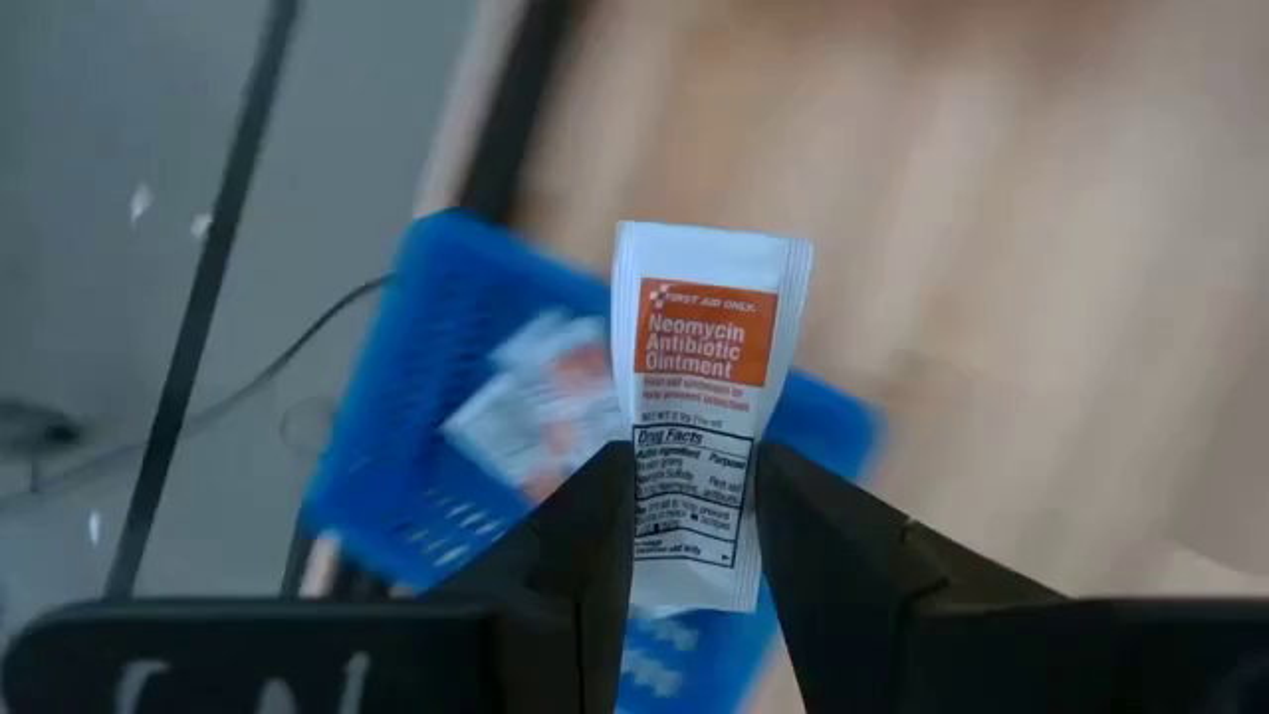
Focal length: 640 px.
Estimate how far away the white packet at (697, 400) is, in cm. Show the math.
Actual size ≈ 6.2 cm
Opposite edges: (675, 605), (717, 228)
Size in pixels = √((717 − 675)² + (605 − 228)²) = 379 px
Distance from the camera = focal length × actual size ÷ size in pixels = 640 × 6.2 ÷ 379 = 10.5 cm
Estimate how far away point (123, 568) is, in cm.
140.1
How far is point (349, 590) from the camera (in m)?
0.255
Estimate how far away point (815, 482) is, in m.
0.087
